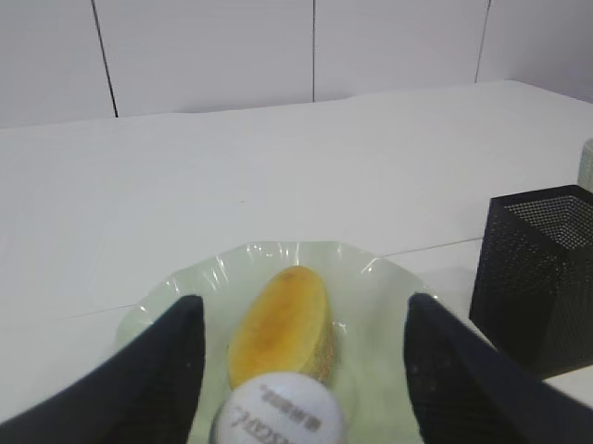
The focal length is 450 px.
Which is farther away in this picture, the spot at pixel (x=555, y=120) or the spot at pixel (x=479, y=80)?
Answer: The spot at pixel (x=479, y=80)
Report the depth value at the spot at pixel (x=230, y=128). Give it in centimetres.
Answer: 83.7 centimetres
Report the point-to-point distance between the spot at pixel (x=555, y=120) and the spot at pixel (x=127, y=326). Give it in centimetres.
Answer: 80.4 centimetres
